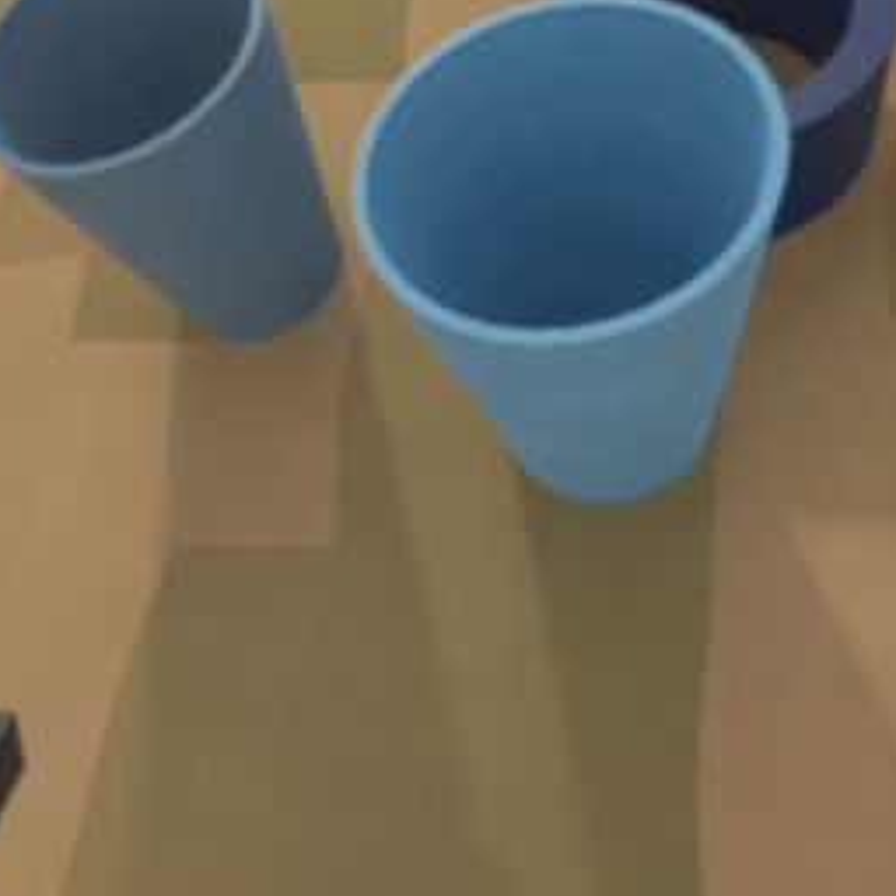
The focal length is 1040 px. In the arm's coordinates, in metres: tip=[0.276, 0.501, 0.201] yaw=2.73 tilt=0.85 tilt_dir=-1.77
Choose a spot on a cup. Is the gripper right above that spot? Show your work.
Cup: pixel (579, 222)
Spot straight below the gripper: (629, 843)
Offset right in the picture ~ 0.005 m, after correcting for the viewing angle (in raw pixels, the point is left of the landing spot)
Offset up in the picture ~ 0.151 m
Picture right, in the arm's axes = (cos(yaw), sin(yaw)) = (cos(2.73), sin(2.73)) = (-0.916, 0.400)
Picture up, in the arm's axes = (-sin(yaw), cos(yaw)) = (-0.400, -0.916)
Move = offset right * picture right + offset up * picture up = 0.005 * (-0.916, 0.400) + 0.151 * (-0.400, -0.916) = (-0.065, -0.136) m
Goal = tip + move = (0.276, 0.501) + (-0.065, -0.136) = (0.211, 0.365) m
Length of the move = sqrt((-0.065)**2 + (-0.136)**2) = 0.151 m
Lined up (within 0.02 m)? 0.151 >= 0.02, so no
